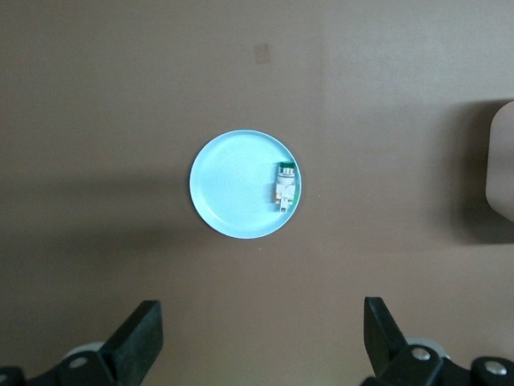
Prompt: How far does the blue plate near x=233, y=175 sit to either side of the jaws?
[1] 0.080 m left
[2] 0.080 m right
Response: [1] 0.080 m left

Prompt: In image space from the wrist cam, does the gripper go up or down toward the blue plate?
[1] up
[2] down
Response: [1] up

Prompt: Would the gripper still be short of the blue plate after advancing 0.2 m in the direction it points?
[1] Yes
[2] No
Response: [1] Yes

